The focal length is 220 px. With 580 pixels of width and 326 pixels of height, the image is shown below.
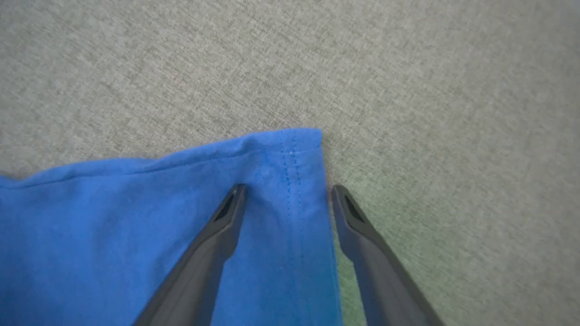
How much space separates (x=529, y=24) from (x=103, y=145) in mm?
243

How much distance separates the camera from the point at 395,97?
0.359 ft

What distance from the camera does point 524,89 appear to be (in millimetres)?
121

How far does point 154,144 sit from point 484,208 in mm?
163

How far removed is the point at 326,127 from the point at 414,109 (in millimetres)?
47

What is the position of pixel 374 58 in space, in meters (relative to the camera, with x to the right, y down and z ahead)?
(0.043, -0.052, 0.110)

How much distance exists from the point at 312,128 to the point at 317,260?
60 millimetres

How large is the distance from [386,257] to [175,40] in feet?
0.400

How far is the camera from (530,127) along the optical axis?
11.9 cm

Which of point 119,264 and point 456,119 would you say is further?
point 456,119

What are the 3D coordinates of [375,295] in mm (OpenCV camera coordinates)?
(24, 37, 61)

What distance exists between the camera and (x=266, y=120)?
10.1cm

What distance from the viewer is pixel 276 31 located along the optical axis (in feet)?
0.344

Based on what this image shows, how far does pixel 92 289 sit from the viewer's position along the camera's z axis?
90 mm

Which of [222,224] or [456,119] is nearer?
[222,224]

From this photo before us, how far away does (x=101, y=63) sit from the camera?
3.76 inches

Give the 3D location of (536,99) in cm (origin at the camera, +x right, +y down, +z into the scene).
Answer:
(14.4, -3.7, 12.2)

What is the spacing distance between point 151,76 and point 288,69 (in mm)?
62

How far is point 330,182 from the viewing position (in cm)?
10.3

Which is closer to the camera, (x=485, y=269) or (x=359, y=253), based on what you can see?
(x=359, y=253)

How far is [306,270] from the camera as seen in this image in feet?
0.326
